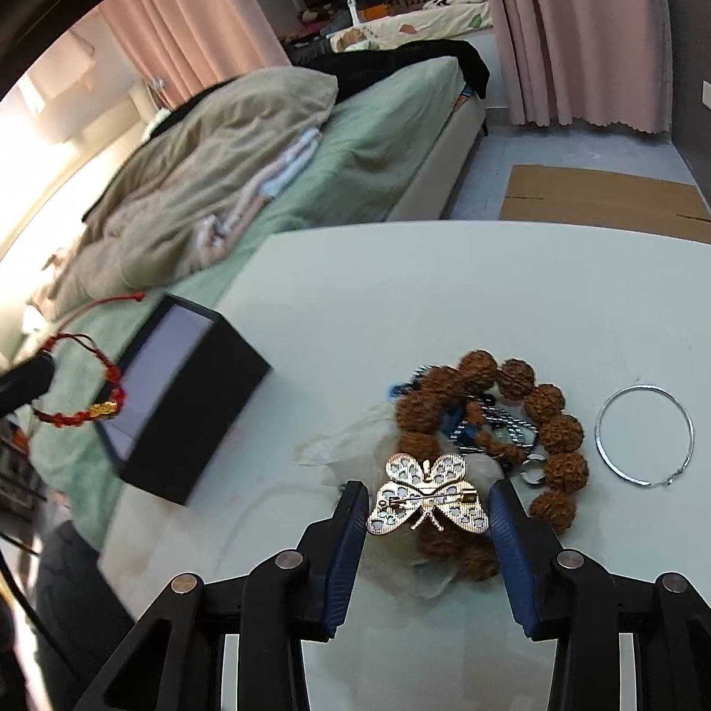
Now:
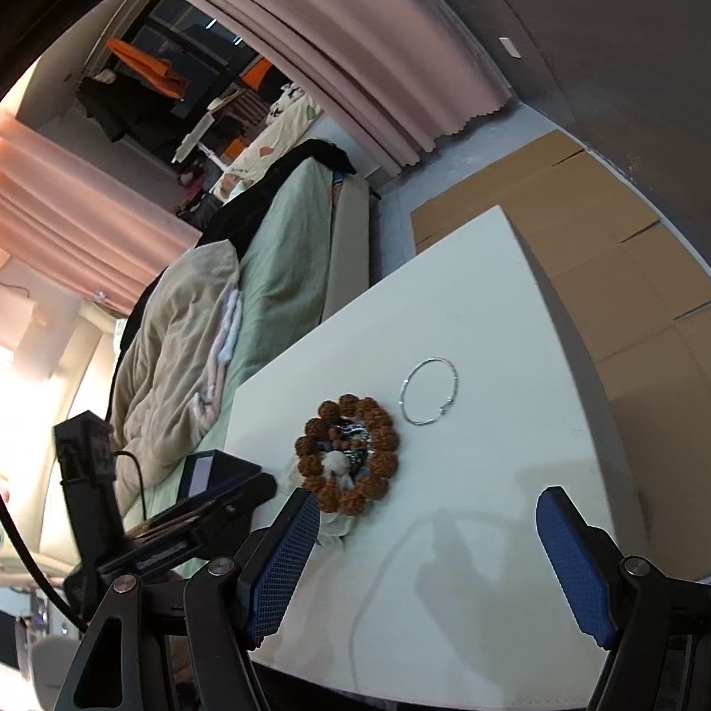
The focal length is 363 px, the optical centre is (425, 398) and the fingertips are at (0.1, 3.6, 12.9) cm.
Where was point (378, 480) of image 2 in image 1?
[543, 531]
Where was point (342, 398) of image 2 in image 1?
[508, 363]
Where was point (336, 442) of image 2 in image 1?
[474, 429]
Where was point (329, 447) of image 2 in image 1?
[456, 430]
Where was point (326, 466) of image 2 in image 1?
[466, 473]
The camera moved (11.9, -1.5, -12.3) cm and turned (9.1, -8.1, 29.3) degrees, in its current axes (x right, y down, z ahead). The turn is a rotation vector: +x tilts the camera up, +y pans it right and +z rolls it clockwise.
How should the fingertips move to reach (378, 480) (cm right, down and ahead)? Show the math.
Same point in image 1: (543, 531)
Lens distortion: large, but it mostly cancels out here
Without the rotation = (543, 531) rotated by (-9.1, 8.1, -29.3) degrees = (684, 509)
Parallax in x = 684 − 378 = 306 px
Pixels from centre = 684 − 425 = 259 px
Depth = (focal length × move right − pixels from centre × move ahead) / parallax = (363 × 11.9 − 259 × (-12.3)) / 306 = (4319.7 − (-3185.7)) / 306 = 7505.4 / 306 = 24.5 cm
Right of the camera = (x − centre x) × depth / focal length = (378 − 425) × 24.5 / 363 = -3.2 cm
Down from the camera = (y − centre y) × depth / focal length = (480 − 398) × 24.5 / 363 = 5.5 cm
From the fingertips = (right, down, depth) − fingertips = (-3.2, 5.5, 24.5) − (0.1, 3.6, 12.9) = (-3.3, 1.9, 11.6) cm
Between the fingers? no
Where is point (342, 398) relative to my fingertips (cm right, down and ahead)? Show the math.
Same point in image 1: (508, 363)
Lens distortion: small
Without the rotation = (508, 363) rotated by (-9.1, 8.1, -29.3) degrees = (546, 368)
Parallax in x = 546 − 342 = 204 px
Pixels from centre = 546 − 425 = 121 px
Depth = (focal length × move right − pixels from centre × move ahead) / parallax = (363 × 11.9 − 121 × (-12.3)) / 204 = (4319.7 − (-1488.3)) / 204 = 5808 / 204 = 28.5 cm
Right of the camera = (x − centre x) × depth / focal length = (342 − 425) × 28.5 / 363 = -6.5 cm
Down from the camera = (y − centre y) × depth / focal length = (398 − 398) × 28.5 / 363 = 0.0 cm
From the fingertips = (right, down, depth) − fingertips = (-6.5, 0.0, 28.5) − (0.1, 3.6, 12.9) = (-6.6, -3.6, 15.6) cm
Between the fingers? no
